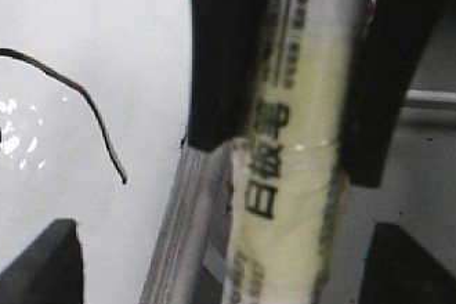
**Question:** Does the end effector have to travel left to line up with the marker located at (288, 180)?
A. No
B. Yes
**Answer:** A

